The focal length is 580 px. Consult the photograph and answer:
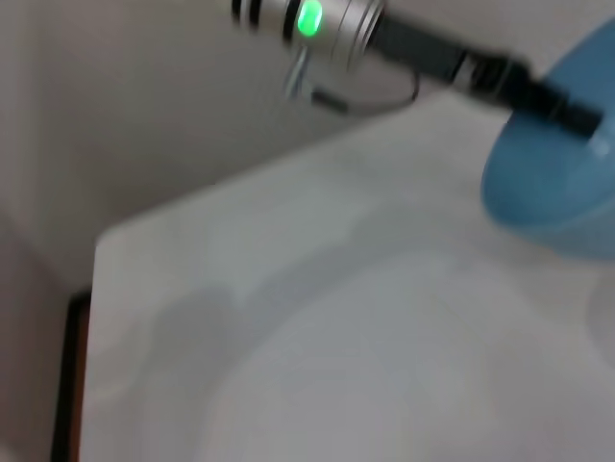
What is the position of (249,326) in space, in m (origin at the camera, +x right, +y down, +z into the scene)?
(-0.054, 0.079, 0.487)

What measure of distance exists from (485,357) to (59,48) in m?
1.094

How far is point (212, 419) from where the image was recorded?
42.2cm

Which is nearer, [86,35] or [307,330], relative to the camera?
[307,330]

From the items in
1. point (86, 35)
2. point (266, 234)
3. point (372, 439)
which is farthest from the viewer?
point (86, 35)

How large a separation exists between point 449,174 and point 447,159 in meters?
0.029

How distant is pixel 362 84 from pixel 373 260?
0.507 m

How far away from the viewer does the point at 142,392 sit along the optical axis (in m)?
0.469

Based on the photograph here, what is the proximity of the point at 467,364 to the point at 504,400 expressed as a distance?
1.40 inches

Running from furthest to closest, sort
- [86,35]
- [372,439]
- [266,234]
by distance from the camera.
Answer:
[86,35]
[266,234]
[372,439]

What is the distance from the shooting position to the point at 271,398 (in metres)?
0.419

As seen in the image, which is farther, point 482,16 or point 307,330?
point 482,16

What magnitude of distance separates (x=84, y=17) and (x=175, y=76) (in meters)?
0.203

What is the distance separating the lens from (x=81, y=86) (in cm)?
122.0

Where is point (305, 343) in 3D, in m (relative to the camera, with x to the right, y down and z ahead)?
(-0.007, 0.086, 0.452)

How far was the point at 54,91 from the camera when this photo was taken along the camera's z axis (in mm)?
1237

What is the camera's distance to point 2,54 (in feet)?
3.851

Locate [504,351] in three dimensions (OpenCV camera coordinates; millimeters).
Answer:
(122, 77, 378)

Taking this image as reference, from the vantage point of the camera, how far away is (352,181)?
601 millimetres

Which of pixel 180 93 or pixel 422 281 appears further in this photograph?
pixel 180 93

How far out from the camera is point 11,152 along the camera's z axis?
1.336 m

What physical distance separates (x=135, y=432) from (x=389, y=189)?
310mm

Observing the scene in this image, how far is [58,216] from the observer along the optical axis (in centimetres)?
148.6
